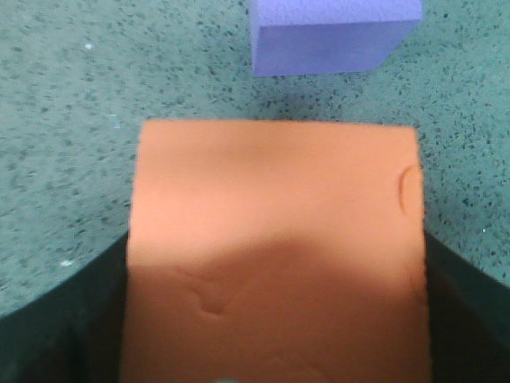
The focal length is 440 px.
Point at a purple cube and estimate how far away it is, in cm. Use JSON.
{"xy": [333, 10], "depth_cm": 16.1}
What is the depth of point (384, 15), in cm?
16.2
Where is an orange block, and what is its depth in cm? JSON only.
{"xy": [277, 242], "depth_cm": 9.0}
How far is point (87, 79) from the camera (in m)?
0.211
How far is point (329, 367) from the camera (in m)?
0.086
